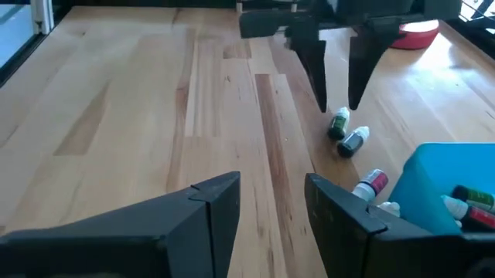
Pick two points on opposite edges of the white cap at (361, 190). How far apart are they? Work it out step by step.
Physical span ≈ 1.8 cm
Opposite edges: (355, 187), (374, 197)
Span in the image = √((374 - 355)² + (197 - 187)²) = 21 px
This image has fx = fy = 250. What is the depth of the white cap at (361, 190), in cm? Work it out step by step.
Distance from the camera = focal length × physical span / span in the image = 250 × 1.8 / 21 = 21.4 cm
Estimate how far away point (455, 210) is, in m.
0.203
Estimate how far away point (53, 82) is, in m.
0.316
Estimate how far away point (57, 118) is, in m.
0.277
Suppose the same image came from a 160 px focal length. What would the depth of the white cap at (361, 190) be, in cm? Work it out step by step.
Distance from the camera = focal length × physical span / span in the image = 160 × 1.8 / 21 = 13.7 cm
